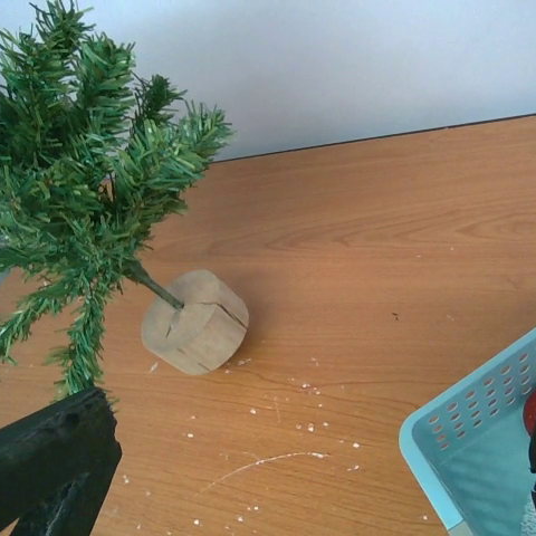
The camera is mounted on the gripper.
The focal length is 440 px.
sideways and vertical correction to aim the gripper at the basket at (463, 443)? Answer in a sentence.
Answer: The horizontal and vertical correction to target the basket is 10.4 cm to the right and 19.8 cm down.
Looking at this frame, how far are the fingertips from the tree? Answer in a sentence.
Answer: The distance from the fingertips to the tree is 26.8 cm.
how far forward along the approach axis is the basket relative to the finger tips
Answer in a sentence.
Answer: The approach depth from the fingertips to the basket is about 16.0 cm.
